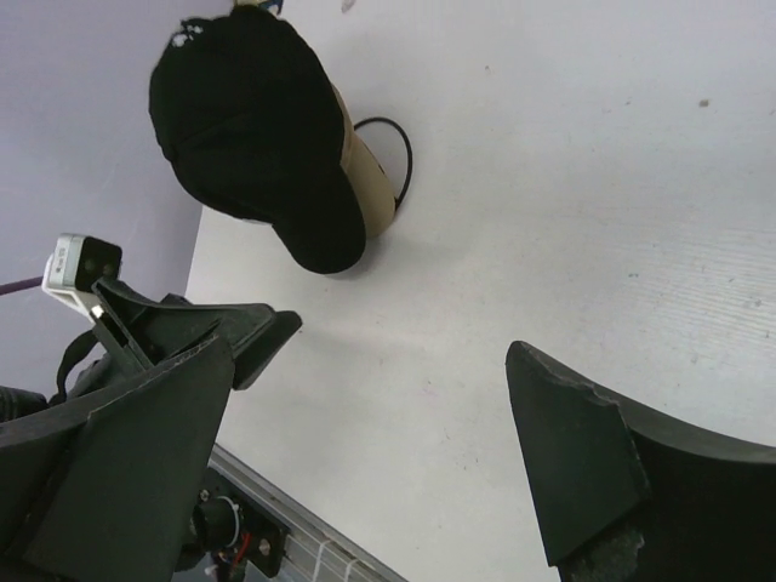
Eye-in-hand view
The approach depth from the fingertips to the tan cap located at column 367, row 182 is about 31.2 cm.
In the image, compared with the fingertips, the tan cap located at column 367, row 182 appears higher.
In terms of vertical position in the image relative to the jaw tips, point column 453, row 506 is further down.
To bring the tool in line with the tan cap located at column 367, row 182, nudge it left.
